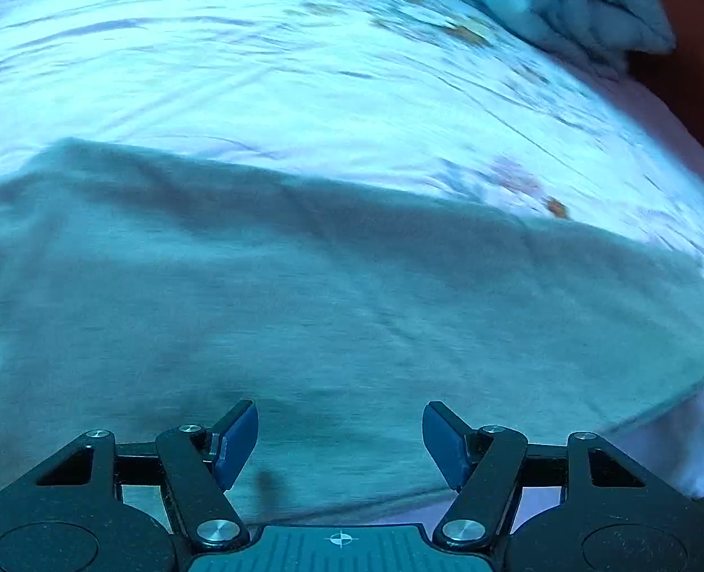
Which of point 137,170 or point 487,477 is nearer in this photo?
point 487,477

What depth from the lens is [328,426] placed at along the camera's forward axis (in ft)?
0.572

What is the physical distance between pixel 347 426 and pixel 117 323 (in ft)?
0.386

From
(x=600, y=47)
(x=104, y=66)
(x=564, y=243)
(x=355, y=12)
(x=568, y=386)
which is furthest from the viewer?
(x=600, y=47)

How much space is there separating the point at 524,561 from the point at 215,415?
144 mm

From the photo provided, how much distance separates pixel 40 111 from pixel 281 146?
0.245 metres

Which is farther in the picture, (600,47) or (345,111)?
(600,47)

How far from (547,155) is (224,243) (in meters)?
0.368

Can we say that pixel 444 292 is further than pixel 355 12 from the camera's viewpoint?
No

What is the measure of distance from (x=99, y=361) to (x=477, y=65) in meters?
0.607

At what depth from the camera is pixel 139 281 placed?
190mm

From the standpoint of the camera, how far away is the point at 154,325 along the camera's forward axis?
0.587 ft

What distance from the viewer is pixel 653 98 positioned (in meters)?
0.848

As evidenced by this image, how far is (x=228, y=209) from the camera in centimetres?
23.2

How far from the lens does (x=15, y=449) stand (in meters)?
0.124

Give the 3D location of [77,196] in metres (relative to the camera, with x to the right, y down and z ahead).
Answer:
(-0.163, -0.056, 0.207)

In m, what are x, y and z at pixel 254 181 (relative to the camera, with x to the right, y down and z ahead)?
(-0.059, -0.064, 0.243)

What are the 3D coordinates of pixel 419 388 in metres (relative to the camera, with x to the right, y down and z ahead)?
(0.033, 0.049, 0.194)

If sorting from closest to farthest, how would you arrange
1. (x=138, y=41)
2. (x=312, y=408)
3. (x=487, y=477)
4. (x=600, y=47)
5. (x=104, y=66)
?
(x=487, y=477)
(x=312, y=408)
(x=104, y=66)
(x=138, y=41)
(x=600, y=47)

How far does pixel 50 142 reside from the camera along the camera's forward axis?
0.259 meters

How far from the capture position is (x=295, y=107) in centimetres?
34.7

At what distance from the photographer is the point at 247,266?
0.210m

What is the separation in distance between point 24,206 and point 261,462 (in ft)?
0.661
